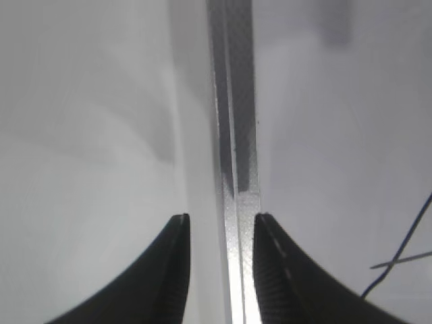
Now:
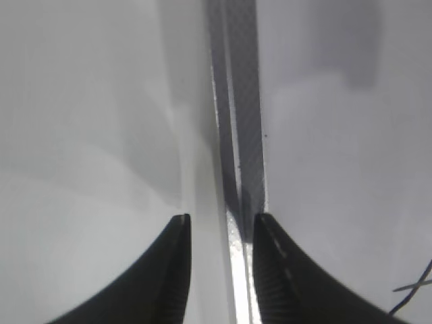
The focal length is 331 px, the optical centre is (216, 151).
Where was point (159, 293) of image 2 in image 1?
on the gripper
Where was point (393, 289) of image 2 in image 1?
[370, 266]
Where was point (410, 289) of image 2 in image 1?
[385, 267]
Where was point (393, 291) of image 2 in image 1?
[370, 268]
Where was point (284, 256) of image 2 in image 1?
on the gripper
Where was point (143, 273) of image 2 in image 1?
on the gripper
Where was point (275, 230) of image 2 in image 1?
on the gripper
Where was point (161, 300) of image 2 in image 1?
on the gripper
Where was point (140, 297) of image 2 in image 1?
on the gripper
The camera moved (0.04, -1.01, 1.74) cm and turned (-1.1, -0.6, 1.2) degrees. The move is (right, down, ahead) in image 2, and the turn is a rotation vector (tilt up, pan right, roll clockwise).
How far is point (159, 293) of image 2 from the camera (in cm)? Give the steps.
In image 1: it moves with the camera, so can't triangulate
Estimated depth: about 7.1 cm
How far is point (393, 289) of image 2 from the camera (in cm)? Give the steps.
In image 1: (370, 266)
Lens distortion: small
With the camera's turn undone = (370, 266) rotated by (1.1, 0.6, -1.2) degrees = (376, 256)
Disparity in y = 256 - 289 = -33 px
Pixels from centre = 256 - 151 = 105 px
Depth = (focal length * move down - pixels from centre * move ahead) / disparity = (331 * (-1.01) - 105 * 1.74) / (-33) = (-334.31 - 182.7) / (-33) = -517.01 / (-33) = 15.7 cm
